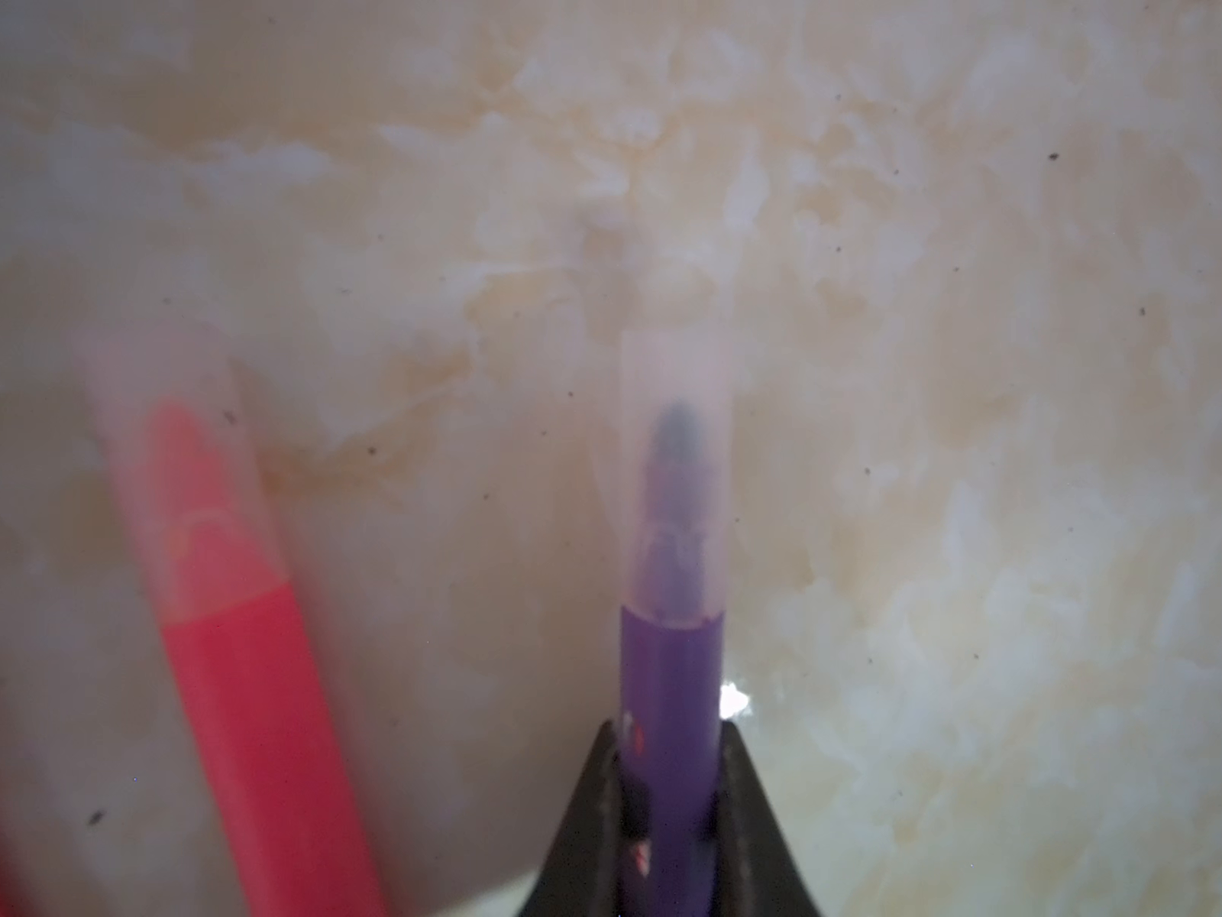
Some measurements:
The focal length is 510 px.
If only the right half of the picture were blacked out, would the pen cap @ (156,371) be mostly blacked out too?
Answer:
No
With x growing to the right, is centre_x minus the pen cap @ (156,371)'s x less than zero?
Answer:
No
